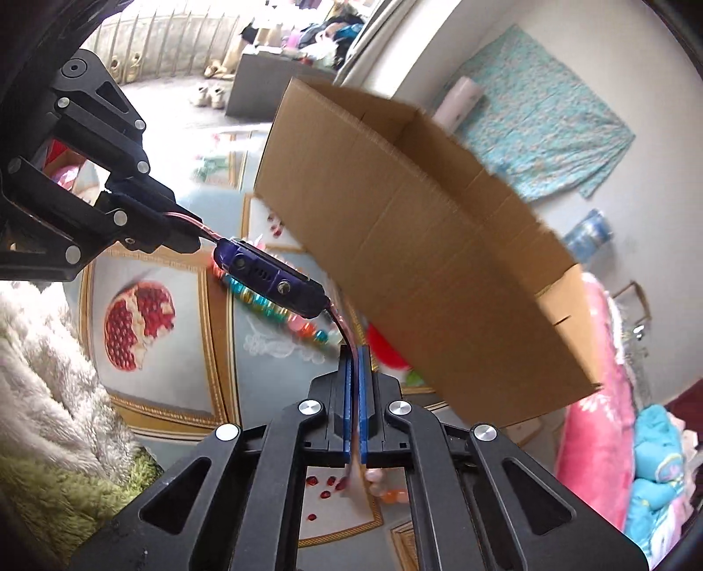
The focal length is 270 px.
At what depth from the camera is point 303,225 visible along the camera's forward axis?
0.206 metres

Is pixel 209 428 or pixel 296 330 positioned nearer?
pixel 209 428

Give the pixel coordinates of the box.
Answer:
[417,263]

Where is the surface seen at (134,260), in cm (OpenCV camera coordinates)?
(-14.8, -1.9, 13.1)

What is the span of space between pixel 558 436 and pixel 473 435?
268 millimetres

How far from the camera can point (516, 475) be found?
0.160 ft

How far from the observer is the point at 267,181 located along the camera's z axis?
0.213 meters

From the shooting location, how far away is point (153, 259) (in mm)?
138

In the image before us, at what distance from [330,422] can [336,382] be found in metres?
0.019

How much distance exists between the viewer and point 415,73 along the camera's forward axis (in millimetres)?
1322

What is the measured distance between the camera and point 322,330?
17.1cm

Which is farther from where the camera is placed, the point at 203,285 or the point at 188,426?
the point at 203,285

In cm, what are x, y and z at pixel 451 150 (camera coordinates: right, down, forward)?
(12.8, -19.4, 32.7)

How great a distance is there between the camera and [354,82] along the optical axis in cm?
146.6

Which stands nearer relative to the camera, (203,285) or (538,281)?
(203,285)

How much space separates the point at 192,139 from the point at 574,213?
220.3cm

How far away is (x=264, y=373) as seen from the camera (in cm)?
13.9

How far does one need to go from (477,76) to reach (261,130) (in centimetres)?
210.4
